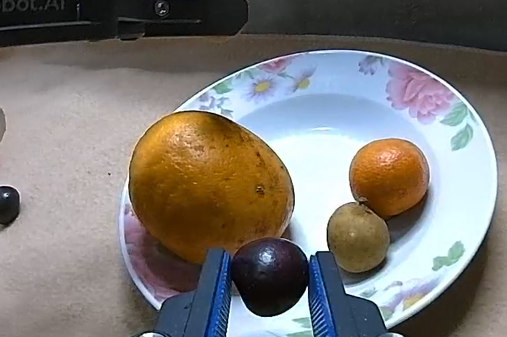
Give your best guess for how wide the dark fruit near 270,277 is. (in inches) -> The estimated width of the dark fruit near 270,277 is 0.8 in.
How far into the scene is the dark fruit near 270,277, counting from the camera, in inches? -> The z-distance from the camera to the dark fruit near 270,277 is 4.4 in.
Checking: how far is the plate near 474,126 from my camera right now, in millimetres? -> The plate near 474,126 appears at a camera distance of 185 mm.
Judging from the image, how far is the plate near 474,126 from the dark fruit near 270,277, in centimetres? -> Straight-line distance, the plate near 474,126 to the dark fruit near 270,277: 13.0 cm.
